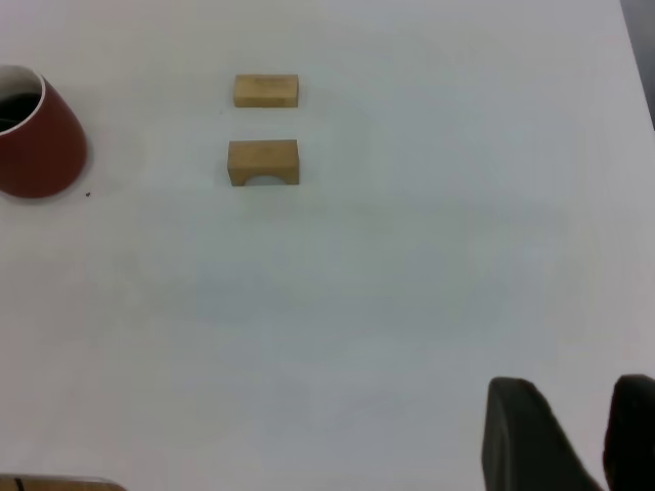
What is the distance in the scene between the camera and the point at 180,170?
1.858ft

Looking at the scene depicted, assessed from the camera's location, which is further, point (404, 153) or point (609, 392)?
point (404, 153)

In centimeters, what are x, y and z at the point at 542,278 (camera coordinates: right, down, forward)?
(18.2, 2.3, 51.6)

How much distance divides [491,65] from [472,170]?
0.424 feet

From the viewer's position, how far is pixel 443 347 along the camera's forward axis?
1.604ft

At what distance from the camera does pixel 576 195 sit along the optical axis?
553 mm

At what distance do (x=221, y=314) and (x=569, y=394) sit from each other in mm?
274

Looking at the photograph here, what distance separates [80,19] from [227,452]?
0.471 metres

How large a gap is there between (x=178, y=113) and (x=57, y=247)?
0.168 m

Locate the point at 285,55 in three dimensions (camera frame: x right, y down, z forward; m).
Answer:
(-0.037, -0.197, 0.630)

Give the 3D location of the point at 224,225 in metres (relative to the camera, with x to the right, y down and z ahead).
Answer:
(-0.084, -0.022, 0.540)

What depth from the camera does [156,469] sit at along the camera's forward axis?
0.448m

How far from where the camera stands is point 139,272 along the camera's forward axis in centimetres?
51.9

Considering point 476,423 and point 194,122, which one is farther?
point 194,122

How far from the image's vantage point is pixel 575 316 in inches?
19.70

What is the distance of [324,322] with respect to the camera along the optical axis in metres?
0.498

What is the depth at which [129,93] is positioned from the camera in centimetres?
60.7

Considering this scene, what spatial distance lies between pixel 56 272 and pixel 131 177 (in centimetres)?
10.6

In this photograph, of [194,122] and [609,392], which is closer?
[609,392]

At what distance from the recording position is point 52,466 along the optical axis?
1.475 feet

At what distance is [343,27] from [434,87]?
0.120 meters
